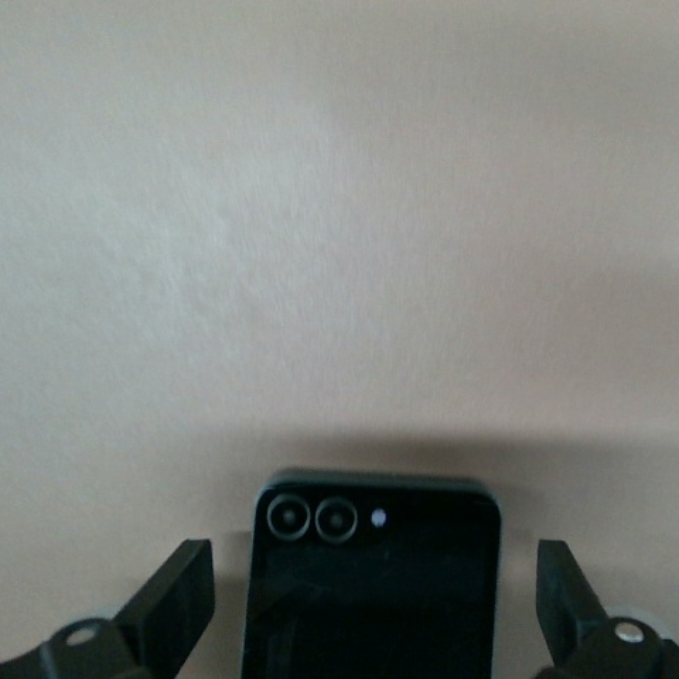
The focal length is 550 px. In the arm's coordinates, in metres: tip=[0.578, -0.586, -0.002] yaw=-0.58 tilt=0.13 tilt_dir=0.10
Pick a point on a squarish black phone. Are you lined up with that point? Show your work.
Squarish black phone: pixel (372, 587)
Going straight down, the gripper lands at: (375, 552)
Offset right in the picture ≈ -0.001 m
Offset up in the picture ≈ -0.003 m
Picture right, in the arm's axes = (cos(yaw), sin(yaw)) = (cos(-0.58), sin(-0.58)) = (0.836, -0.548)
Picture up, in the arm's axes = (-sin(yaw), cos(yaw)) = (0.548, 0.836)
Move = offset right * picture right + offset up * picture up = -0.001 * (0.836, -0.548) + (-0.003) * (0.548, 0.836) = (-0.002, -0.002) m
Target = tip + move = (0.578, -0.586) + (-0.002, -0.002) = (0.576, -0.588) m
Distance to move = sqrt((-0.002)^2 + (-0.002)^2) = 0.003 m
Lined up (within 0.02 m)? 0.003 < 0.02, so yes
